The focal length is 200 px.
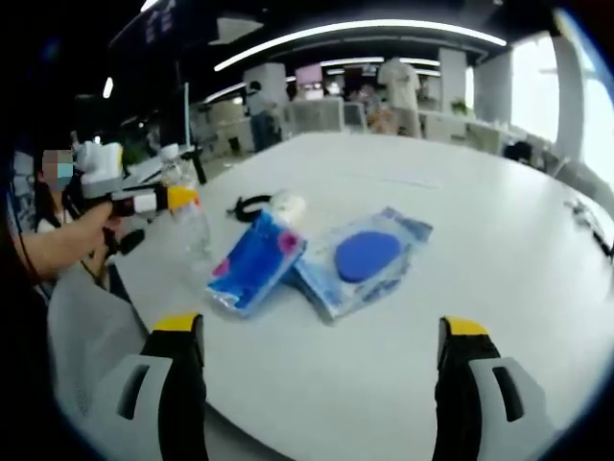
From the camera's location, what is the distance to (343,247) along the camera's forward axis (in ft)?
0.983

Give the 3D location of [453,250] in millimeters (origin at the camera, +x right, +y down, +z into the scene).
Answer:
(223, 34, 277)

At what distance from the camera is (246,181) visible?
599 mm

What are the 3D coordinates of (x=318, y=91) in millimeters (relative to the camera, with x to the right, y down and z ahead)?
(27, -2368, 2931)

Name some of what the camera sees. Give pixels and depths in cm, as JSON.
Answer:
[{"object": "blue disc", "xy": [364, 254], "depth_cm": 28.2}, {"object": "blue pouch", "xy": [254, 258], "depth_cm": 26.5}]

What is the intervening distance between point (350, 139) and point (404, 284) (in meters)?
0.813

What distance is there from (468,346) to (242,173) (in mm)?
740

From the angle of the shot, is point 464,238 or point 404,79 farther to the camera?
point 404,79

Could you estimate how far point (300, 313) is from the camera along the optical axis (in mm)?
231

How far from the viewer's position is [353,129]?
76.36 inches

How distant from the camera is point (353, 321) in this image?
215 mm

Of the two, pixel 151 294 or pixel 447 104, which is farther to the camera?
pixel 447 104

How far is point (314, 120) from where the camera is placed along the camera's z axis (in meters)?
1.515

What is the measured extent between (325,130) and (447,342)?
175.5cm

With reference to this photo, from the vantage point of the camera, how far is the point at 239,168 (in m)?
0.729

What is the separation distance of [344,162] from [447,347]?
625mm

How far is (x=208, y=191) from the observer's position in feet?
1.915
